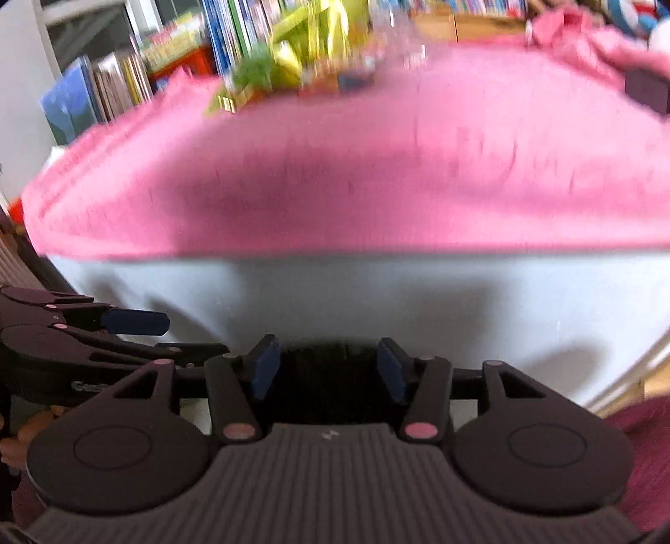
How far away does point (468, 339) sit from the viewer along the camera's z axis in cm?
33.1

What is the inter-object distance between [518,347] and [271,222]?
12.46 inches

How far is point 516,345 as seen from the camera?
31.9 centimetres

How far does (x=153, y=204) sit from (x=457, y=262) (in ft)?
0.902

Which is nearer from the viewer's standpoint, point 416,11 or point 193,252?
point 193,252

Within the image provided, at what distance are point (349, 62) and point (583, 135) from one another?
22.5cm

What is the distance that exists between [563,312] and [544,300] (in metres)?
0.037

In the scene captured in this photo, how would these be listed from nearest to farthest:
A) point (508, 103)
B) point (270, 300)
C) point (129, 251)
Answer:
point (508, 103)
point (129, 251)
point (270, 300)

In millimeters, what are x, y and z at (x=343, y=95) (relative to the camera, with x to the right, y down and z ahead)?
(12, -166, 270)

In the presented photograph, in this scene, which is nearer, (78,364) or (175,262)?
(78,364)

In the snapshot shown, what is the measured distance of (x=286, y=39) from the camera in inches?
11.39

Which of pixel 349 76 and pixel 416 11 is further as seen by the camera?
pixel 416 11

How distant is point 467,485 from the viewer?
0.040 meters

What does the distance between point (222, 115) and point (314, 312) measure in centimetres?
26.9

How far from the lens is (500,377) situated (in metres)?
0.076

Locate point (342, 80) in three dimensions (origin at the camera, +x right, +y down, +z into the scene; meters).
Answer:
(0.012, -0.182, 0.267)

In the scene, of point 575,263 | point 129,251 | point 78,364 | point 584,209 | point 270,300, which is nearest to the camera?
point 78,364

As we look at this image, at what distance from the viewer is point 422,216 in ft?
0.595

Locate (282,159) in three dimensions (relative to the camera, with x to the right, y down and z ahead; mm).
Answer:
(-30, -68, 187)

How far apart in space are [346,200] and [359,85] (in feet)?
0.533

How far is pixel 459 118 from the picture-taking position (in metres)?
0.167

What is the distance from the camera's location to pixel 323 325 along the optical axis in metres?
0.383

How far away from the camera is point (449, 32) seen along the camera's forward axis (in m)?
0.519
